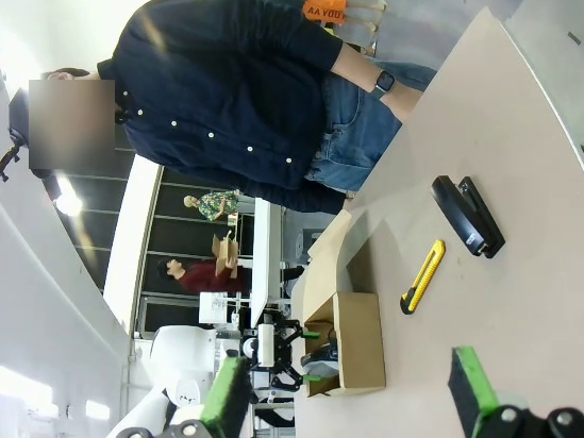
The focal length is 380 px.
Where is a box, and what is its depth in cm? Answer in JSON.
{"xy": [350, 314], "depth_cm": 70.2}
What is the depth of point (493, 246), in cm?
42.2
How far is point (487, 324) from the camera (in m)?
0.435
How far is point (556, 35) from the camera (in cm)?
120.1
